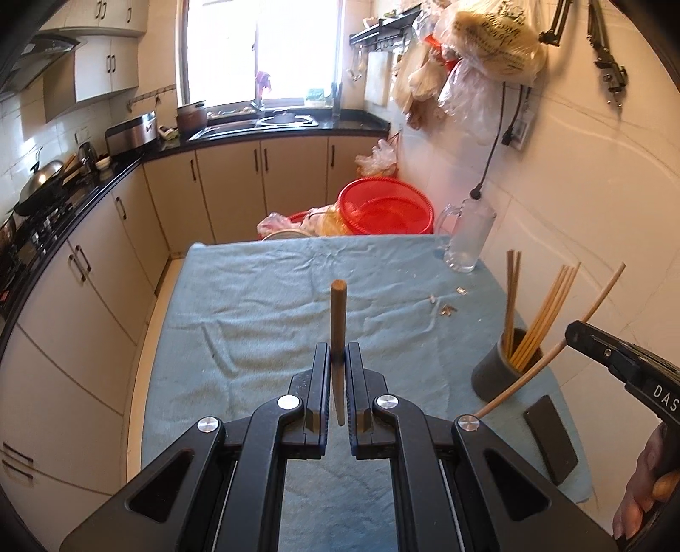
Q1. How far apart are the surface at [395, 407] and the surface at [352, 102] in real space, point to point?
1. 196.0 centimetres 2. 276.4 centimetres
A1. 1.

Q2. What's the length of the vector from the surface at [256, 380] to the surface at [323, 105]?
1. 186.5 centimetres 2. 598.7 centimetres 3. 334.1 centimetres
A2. 1.

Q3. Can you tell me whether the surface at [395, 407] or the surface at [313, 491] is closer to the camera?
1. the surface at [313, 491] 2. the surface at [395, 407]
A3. 2.

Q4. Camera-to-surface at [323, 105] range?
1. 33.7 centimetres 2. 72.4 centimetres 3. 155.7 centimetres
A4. 3.

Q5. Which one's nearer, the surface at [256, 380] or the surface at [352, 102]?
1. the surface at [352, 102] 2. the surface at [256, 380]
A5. 2.

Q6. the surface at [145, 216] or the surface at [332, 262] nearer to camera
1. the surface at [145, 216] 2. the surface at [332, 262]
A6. 2.

